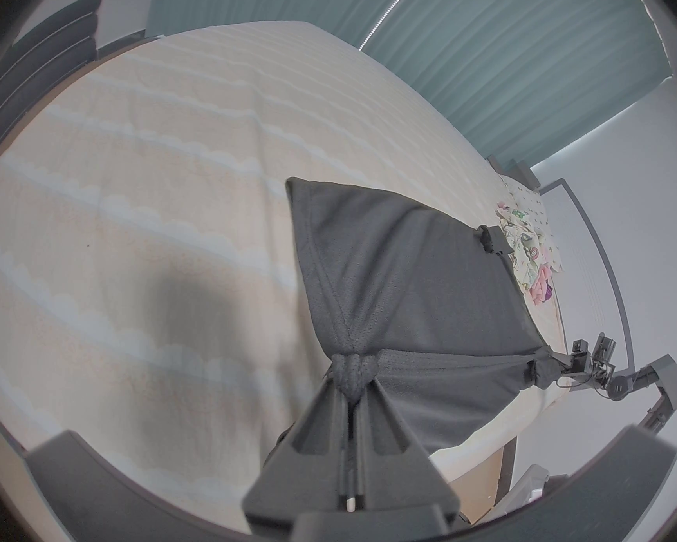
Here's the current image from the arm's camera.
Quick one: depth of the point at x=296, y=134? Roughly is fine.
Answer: Close to 21 cm.
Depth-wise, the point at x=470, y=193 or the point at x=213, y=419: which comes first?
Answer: It's the point at x=213, y=419.
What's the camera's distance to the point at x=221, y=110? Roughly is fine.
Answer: Maybe 17 cm.
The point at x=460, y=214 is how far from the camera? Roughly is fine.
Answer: The depth is 38 cm.
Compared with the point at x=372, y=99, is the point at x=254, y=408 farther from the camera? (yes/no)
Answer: No
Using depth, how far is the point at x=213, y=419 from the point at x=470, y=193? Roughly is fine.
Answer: About 66 cm, straight-line.
